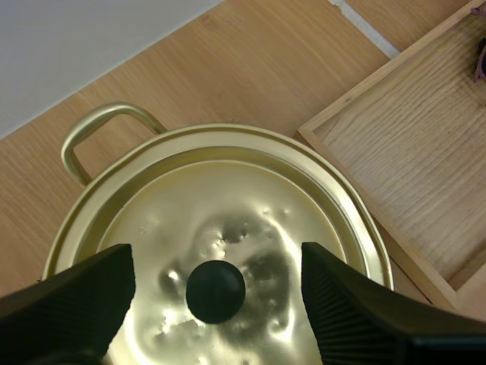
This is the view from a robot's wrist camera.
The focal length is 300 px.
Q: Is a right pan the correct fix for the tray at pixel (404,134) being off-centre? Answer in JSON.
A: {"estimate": "yes"}
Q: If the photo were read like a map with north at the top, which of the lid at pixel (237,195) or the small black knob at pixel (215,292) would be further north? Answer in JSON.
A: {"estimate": "the lid"}
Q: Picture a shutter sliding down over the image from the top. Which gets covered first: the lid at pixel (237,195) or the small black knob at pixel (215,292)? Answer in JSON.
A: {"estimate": "the lid"}
